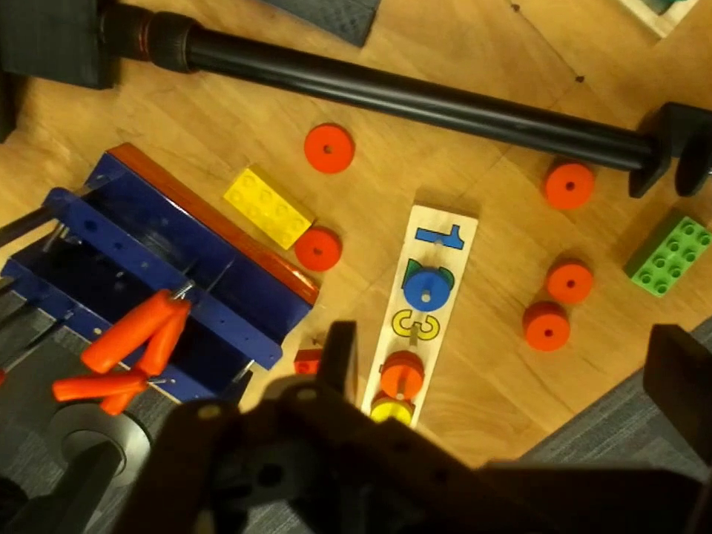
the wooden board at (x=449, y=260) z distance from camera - 43.5 cm.
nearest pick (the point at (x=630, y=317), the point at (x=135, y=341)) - The point at (x=135, y=341).
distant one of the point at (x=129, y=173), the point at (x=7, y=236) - The point at (x=129, y=173).
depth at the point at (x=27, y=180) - 46.5 cm.
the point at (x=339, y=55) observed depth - 39.4 cm.
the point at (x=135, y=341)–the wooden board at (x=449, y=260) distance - 23.4 cm.
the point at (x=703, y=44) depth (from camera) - 36.1 cm.
